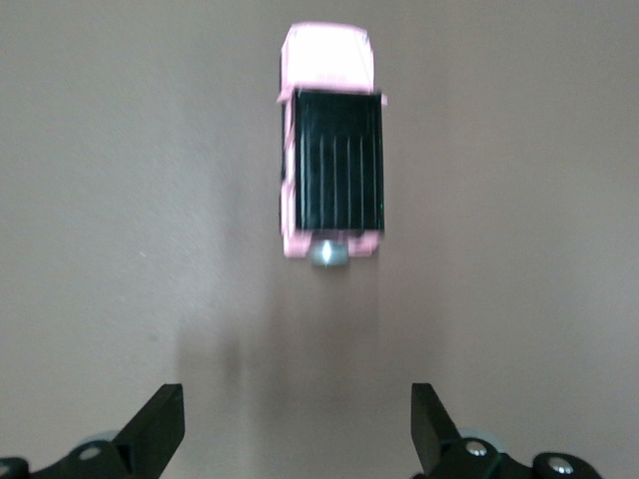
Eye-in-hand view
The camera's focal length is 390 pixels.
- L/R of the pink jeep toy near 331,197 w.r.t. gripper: right
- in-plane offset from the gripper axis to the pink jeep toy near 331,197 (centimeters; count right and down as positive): (1, -8)
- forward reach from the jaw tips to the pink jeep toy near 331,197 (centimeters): 2
